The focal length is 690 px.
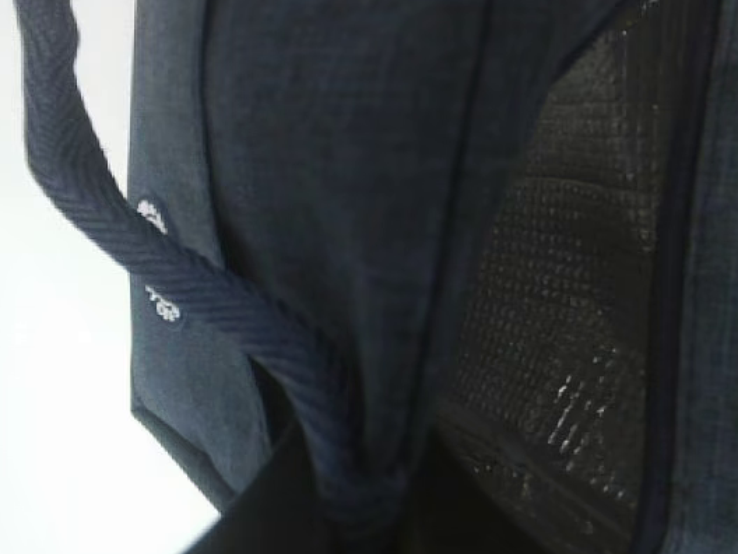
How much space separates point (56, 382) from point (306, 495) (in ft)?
0.73

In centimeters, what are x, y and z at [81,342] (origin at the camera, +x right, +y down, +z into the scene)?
(-11.3, 2.6, 27.1)

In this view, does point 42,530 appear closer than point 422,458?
No

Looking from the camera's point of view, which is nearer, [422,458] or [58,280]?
[422,458]

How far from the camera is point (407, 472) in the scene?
89 millimetres

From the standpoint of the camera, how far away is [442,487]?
0.279 feet

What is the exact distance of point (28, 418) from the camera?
276 mm

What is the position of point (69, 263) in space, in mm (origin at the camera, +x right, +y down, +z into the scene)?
(-116, -5, 264)

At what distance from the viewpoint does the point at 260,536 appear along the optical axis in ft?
0.24

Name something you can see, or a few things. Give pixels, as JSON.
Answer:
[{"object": "lunch bag", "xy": [320, 150]}]

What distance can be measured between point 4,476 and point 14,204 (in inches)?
4.39

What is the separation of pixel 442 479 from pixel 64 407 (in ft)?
0.76

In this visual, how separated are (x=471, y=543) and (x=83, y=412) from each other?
9.45 inches

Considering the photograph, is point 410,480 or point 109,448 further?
point 109,448

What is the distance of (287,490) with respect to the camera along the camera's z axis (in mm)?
84

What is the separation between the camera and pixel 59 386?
27.4 cm

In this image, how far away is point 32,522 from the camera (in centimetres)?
28.6

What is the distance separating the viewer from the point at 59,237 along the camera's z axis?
26.2 centimetres
